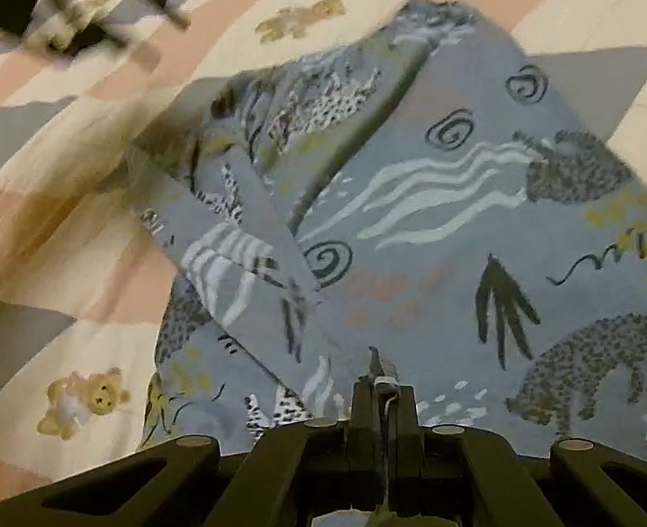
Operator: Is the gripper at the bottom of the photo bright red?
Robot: No, the gripper is black.
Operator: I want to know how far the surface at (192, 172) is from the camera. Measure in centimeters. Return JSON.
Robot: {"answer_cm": 41.9}
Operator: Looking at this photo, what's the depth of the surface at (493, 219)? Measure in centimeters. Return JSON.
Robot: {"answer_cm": 31.9}
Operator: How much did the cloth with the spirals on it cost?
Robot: The photo can't tell me what it cost.
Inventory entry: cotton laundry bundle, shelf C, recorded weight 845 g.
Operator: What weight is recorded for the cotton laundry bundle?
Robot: 845 g
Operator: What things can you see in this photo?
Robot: I can see a blue patterned garment, a pastel sheet printed with teddy bears, a black gripper, and a blurry dark object in the top left corner.
